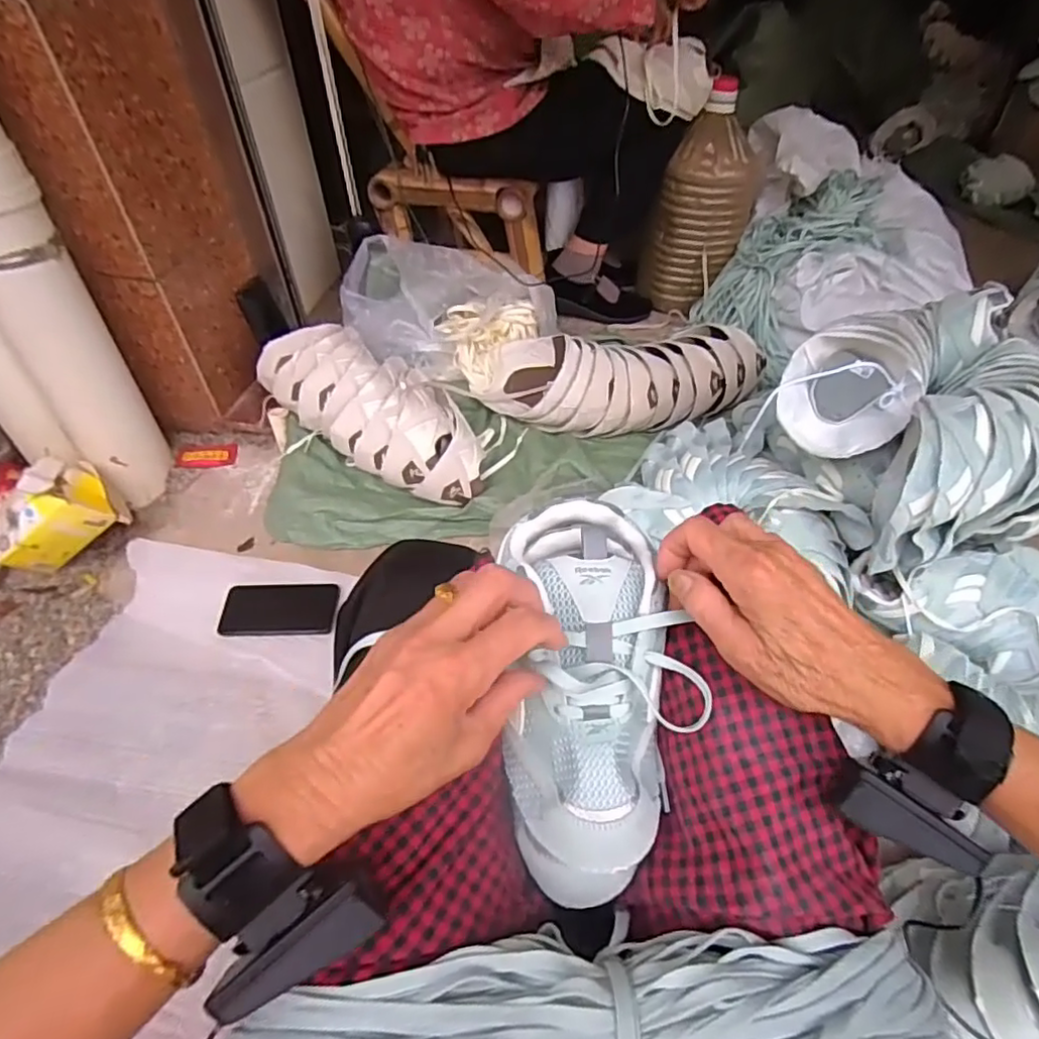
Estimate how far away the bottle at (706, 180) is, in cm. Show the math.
Endpoints: (738, 80), (662, 311)
Actual size: about 49.5 cm
Size in the image = sqrt((738 - 662)^2 + (311 - 80)^2) = 243 px
Focal length: about 610 px
Depth = focal length * actual size / size in the image = 610 * 49.5 / 243 = 124.3 cm
